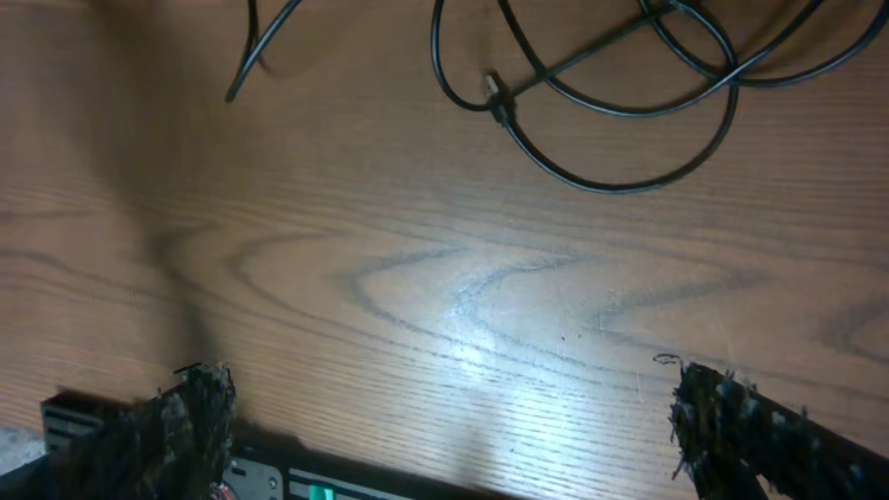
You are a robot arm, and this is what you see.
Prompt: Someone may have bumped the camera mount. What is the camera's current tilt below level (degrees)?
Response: about 71°

